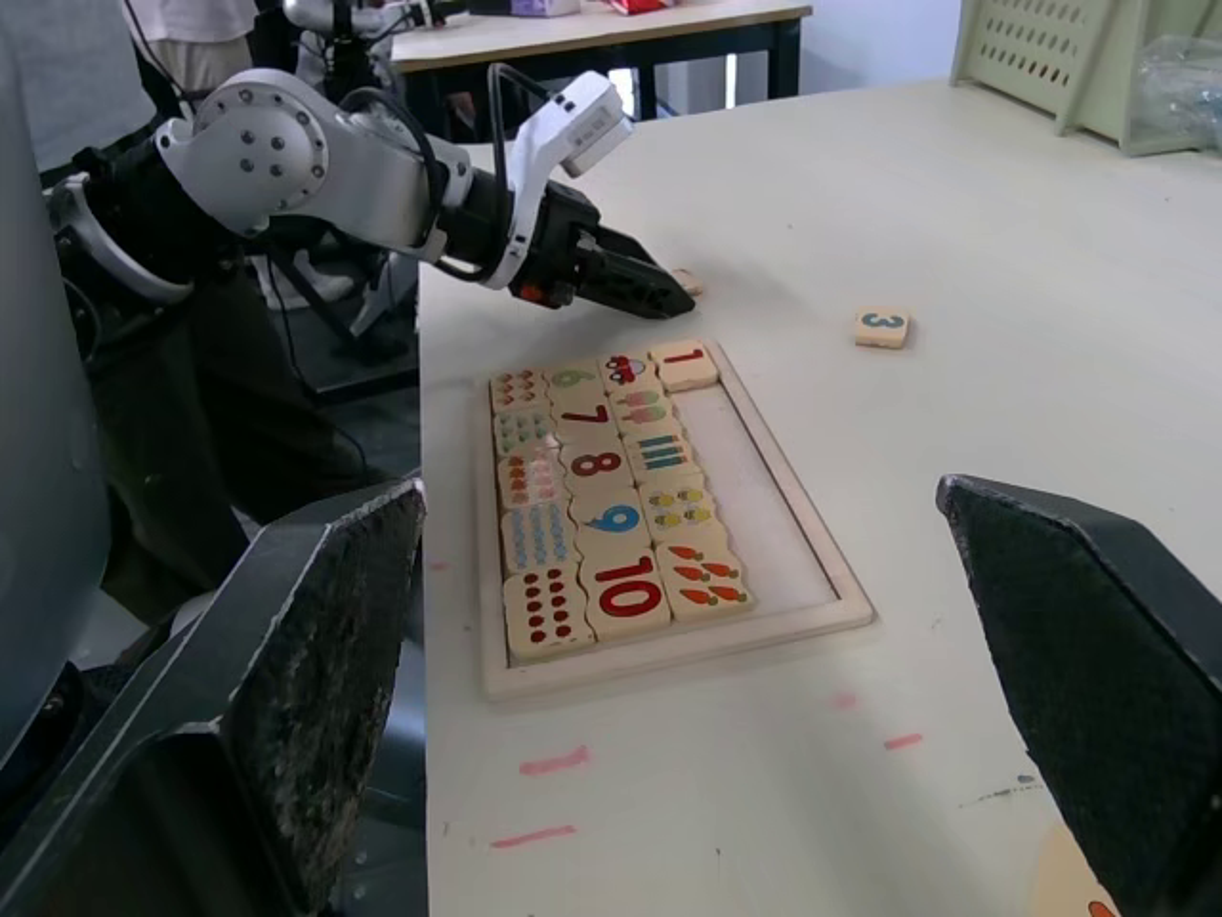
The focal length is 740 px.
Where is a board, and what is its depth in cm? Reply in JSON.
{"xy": [697, 457], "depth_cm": 31.9}
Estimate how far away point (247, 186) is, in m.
0.336
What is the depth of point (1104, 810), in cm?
7.0
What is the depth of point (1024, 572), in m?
0.083
